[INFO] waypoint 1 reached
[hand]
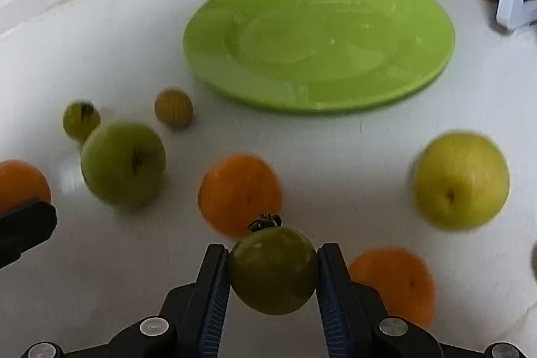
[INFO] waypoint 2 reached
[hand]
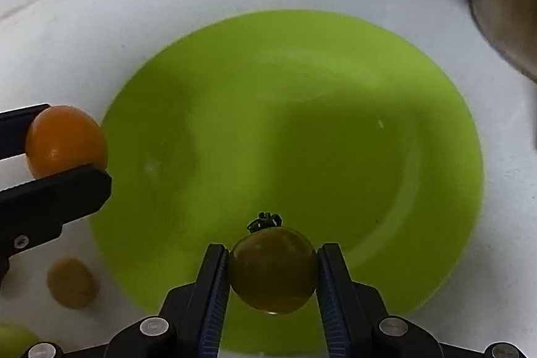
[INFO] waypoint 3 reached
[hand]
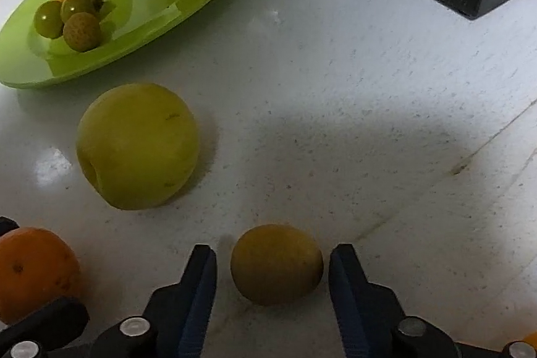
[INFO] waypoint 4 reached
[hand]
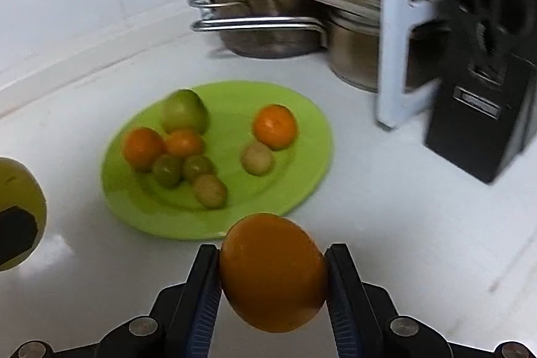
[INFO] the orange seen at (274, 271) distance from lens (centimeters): 10
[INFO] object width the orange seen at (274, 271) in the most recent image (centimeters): 3
